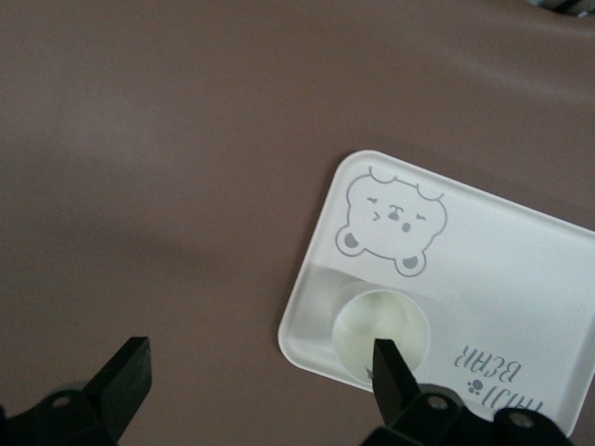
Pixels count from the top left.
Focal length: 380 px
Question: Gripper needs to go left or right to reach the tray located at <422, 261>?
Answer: right

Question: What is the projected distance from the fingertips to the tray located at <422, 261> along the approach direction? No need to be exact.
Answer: approx. 21 cm

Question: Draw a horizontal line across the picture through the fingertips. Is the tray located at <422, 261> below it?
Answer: no

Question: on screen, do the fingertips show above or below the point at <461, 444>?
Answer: above

